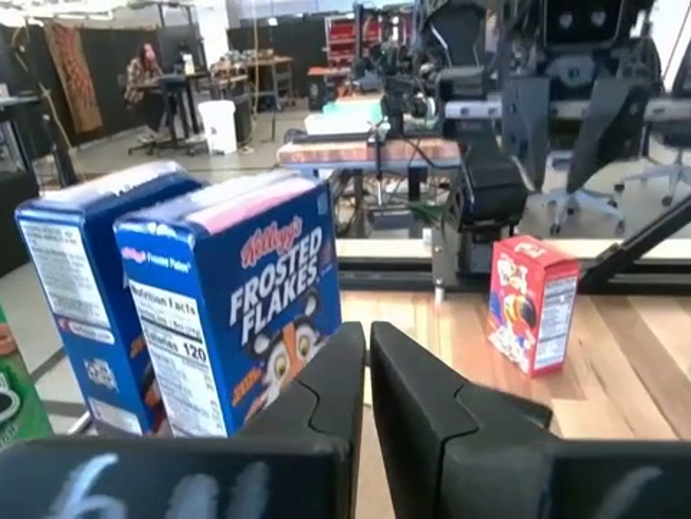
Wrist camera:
[request] Which lies at a shorter distance from the camera: the point at (x=190, y=134) or the point at (x=71, y=126)?
[reply] The point at (x=71, y=126).
[request] What's the depth of the point at (x=477, y=176) in this frame? In inches, please. A rough figure will do. Don't use digits.
[reply] Twenty-three inches.
[request] how much farther is the point at (x=232, y=159) compared to the point at (x=670, y=401)
In inches, please. A rough figure will do. Don't use digits.
[reply] One hundred eighty-two inches.
[request] What distance separates the point at (x=547, y=107) from the camera? In inches, please. A rough figure will do. Don't use digits.
[reply] Twelve inches.
[request] How far apart, point to point, are the point at (x=481, y=74) and the point at (x=232, y=159)? In inches, please. A rough figure will do. Don't use digits.
[reply] One hundred ninety-six inches.
